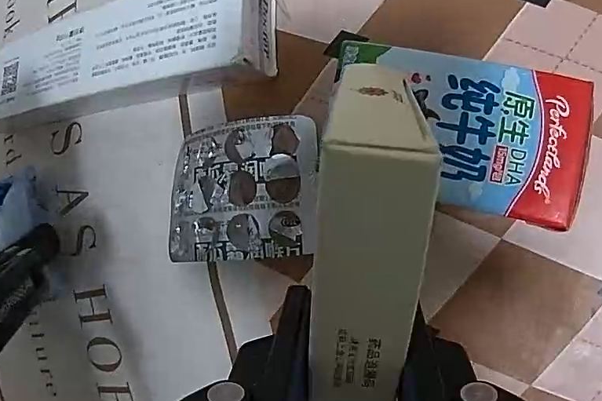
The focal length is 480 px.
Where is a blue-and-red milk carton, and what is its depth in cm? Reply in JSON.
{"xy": [503, 147], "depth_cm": 13.7}
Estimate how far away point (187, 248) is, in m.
0.185
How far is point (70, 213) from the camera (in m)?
0.221
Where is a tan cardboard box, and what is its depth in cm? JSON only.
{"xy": [373, 224], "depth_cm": 7.6}
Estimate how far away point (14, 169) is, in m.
0.239
